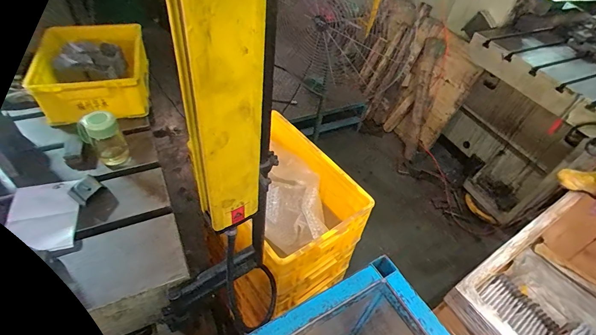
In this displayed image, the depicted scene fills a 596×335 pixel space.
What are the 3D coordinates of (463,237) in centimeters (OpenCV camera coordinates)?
(110.3, 47.0, 222.0)

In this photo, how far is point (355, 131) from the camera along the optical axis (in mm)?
2766

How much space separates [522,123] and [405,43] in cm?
101.3

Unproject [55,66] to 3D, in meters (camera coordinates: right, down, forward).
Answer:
(-0.711, -0.297, 0.974)

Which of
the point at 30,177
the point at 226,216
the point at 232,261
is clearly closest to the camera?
the point at 226,216

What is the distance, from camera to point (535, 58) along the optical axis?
5.680 feet

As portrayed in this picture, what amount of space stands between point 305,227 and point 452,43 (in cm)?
203.2

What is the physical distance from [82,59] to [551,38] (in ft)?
7.632

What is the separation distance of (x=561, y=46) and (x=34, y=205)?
2.436 m

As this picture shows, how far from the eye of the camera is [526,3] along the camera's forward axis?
1.955 m

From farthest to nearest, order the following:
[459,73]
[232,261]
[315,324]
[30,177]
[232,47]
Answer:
[459,73] → [30,177] → [232,261] → [315,324] → [232,47]

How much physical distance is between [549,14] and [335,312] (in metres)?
2.396

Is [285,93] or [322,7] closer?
[322,7]

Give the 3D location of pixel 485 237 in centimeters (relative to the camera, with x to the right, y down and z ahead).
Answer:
(123.5, 46.1, 219.5)

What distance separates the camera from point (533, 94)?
5.500 feet

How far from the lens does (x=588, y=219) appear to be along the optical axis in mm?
1749

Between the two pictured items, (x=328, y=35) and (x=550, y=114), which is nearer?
(x=328, y=35)

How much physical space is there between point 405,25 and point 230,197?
2.532m

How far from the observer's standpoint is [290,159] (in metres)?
1.101

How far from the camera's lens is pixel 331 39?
1.496 metres

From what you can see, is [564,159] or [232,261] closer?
[232,261]

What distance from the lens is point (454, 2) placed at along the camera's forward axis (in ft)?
7.370

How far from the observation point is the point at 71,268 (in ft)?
2.116
